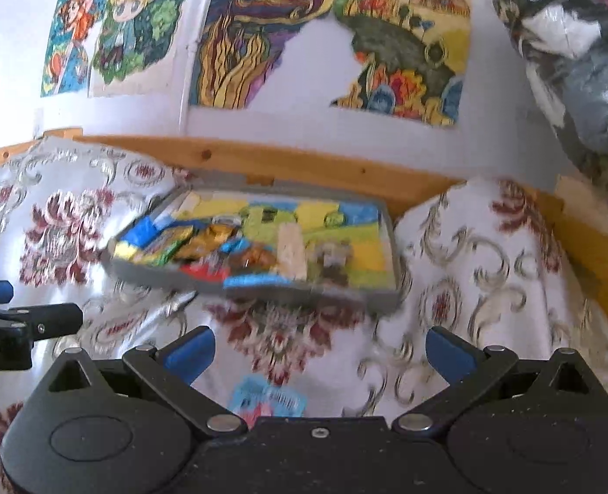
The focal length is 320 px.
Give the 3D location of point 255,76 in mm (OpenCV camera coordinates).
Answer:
(-98, -331, 567)

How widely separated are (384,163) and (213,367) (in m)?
0.418

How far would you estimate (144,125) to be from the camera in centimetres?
63.2

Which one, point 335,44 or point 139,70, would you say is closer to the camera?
point 335,44

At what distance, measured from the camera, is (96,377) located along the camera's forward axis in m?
0.064

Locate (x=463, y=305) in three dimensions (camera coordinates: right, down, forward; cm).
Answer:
(15.5, 5.8, 28.8)

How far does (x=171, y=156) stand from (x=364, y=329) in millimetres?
478

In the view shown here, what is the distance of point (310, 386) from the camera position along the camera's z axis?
11.13 inches

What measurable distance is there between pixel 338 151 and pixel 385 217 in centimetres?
17.7

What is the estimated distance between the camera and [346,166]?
0.537 m

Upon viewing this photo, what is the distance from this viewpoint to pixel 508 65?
1.541 feet

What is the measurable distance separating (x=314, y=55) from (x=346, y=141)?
18.0cm

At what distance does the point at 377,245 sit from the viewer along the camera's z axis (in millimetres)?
468

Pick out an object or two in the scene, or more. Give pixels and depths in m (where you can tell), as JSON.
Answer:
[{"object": "light blue packet", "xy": [269, 401], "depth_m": 0.272}, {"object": "gold pack", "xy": [206, 240], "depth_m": 0.408}, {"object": "clear-wrapped round biscuit", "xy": [332, 257]}, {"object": "pale bar", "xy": [291, 251], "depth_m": 0.395}]

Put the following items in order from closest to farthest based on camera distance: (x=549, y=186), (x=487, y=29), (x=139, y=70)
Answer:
1. (x=487, y=29)
2. (x=549, y=186)
3. (x=139, y=70)

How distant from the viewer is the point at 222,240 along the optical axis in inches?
16.24

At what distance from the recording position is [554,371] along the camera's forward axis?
61 mm
